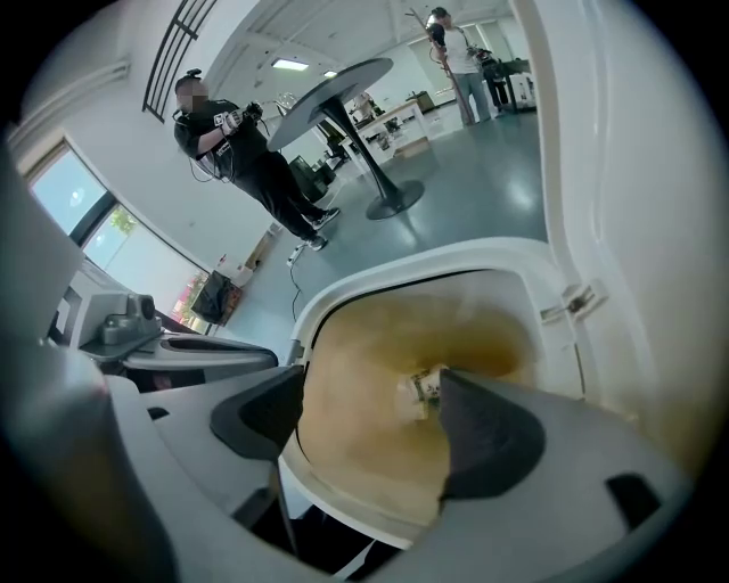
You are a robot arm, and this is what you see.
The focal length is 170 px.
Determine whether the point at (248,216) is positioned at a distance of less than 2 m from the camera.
no
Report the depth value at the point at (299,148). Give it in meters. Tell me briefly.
3.90 m.
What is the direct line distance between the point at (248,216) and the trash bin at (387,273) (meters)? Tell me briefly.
~3.50 m
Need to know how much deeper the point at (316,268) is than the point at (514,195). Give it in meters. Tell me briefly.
It's 0.59 m farther away.
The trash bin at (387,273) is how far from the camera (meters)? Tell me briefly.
Roughly 0.17 m from the viewpoint.
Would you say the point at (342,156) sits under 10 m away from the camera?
yes
